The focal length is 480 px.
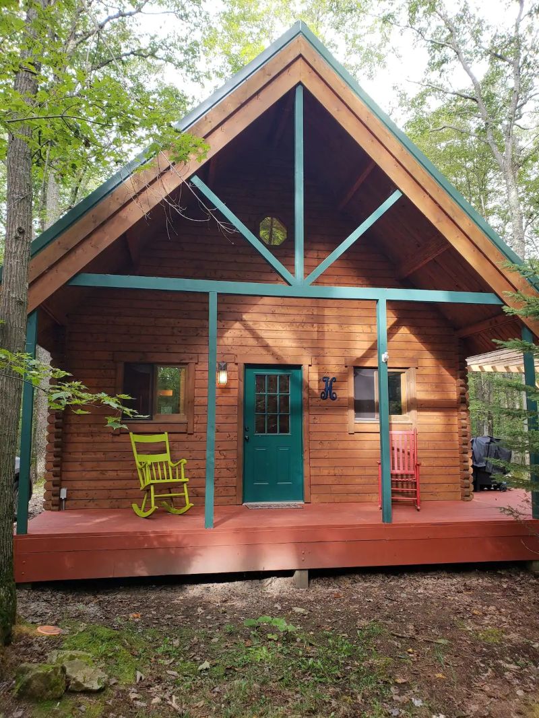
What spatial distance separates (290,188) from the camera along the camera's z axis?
22.7 feet

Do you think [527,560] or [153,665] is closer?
[153,665]

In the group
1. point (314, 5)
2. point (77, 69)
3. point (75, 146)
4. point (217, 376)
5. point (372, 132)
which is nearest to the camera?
point (77, 69)

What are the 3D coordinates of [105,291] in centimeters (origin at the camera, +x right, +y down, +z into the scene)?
(-218, -89, 631)

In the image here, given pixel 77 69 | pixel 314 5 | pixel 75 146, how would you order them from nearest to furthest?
pixel 77 69 < pixel 75 146 < pixel 314 5

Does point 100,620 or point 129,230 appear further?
point 129,230

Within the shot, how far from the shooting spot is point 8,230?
11.9 ft

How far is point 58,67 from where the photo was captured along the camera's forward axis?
3395mm

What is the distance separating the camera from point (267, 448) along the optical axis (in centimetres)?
648

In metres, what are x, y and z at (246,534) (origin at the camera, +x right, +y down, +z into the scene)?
(-0.23, 1.73, 4.69)

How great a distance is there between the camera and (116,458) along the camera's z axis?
20.0 feet

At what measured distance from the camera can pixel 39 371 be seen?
10.8ft

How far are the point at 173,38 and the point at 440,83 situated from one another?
847cm

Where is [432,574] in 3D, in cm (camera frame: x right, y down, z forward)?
(176, 231, 511)

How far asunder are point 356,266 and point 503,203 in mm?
15567

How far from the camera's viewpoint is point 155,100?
3.70 metres

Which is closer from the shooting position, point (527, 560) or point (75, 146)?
point (75, 146)

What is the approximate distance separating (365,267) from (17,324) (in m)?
4.90

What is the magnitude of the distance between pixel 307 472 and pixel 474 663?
3290mm

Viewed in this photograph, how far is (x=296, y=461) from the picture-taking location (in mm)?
6508

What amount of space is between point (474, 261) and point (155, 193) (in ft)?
11.3

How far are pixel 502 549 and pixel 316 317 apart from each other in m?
3.63

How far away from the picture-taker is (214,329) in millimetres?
4777
